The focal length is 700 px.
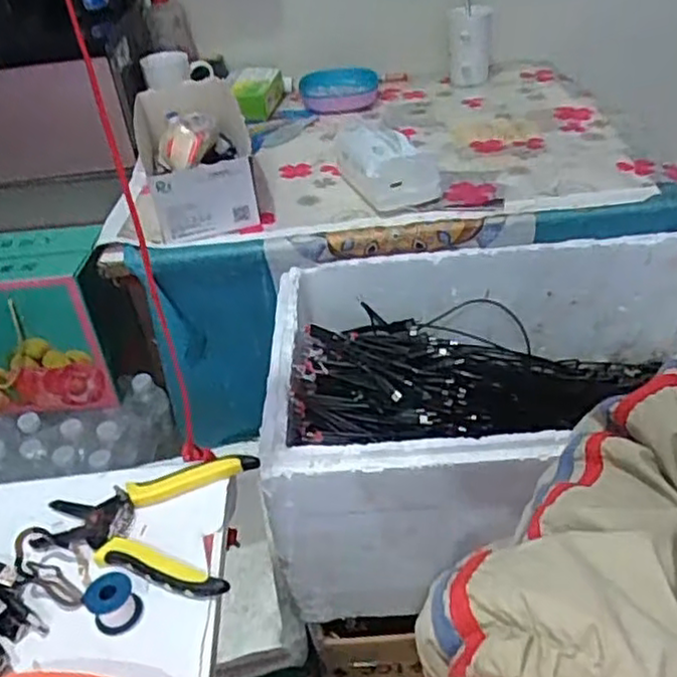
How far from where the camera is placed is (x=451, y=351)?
2.321 ft

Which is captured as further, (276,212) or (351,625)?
(276,212)

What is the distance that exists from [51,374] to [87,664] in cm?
66.6

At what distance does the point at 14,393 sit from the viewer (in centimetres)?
106.2

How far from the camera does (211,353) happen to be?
928 millimetres

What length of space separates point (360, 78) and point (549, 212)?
537 mm

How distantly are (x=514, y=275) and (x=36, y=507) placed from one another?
574mm

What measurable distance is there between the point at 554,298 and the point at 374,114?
1.481ft

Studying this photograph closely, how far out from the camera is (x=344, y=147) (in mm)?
891

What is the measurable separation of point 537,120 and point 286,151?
1.238 feet

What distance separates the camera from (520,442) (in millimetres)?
578

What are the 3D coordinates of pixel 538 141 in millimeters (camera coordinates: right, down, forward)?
(280, -277, 975)

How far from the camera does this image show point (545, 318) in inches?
34.52

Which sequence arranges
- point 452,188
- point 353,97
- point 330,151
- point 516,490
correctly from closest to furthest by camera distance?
point 516,490, point 452,188, point 330,151, point 353,97

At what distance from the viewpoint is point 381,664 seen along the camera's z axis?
2.305 ft

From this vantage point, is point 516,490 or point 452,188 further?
point 452,188

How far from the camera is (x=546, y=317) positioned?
2.871 feet

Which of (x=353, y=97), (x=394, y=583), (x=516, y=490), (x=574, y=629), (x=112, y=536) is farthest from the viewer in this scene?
(x=353, y=97)

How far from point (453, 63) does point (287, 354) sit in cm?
71.4

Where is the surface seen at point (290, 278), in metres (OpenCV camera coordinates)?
(-0.058, -0.073, 0.837)

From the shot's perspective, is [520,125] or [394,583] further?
[520,125]

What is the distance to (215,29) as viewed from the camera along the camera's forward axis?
1.26m

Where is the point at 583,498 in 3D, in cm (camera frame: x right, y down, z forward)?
(11.8, 7.7, 33.9)
